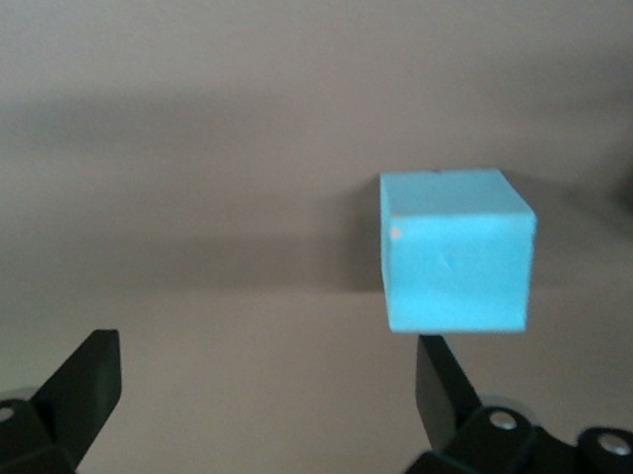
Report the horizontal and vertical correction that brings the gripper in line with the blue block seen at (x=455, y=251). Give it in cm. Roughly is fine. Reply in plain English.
Needs 8 cm right and 2 cm up to point at the blue block seen at (x=455, y=251).

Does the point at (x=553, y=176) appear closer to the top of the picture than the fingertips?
Yes.

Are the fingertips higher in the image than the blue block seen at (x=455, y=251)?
No.

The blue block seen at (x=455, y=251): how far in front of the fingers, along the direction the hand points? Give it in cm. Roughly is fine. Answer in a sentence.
That'd be 6 cm.

